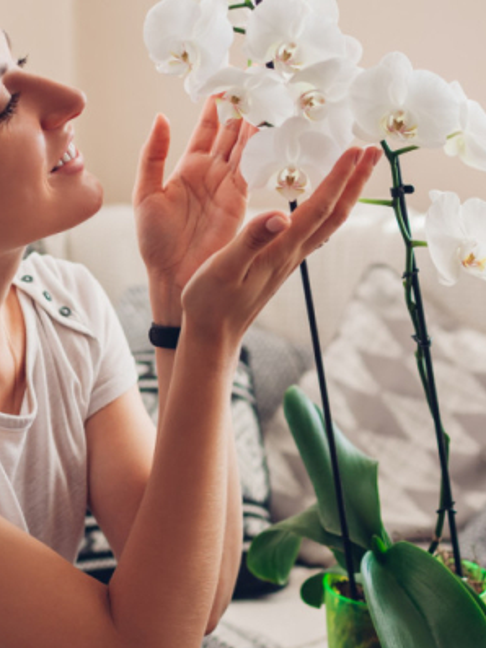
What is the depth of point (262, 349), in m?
1.925
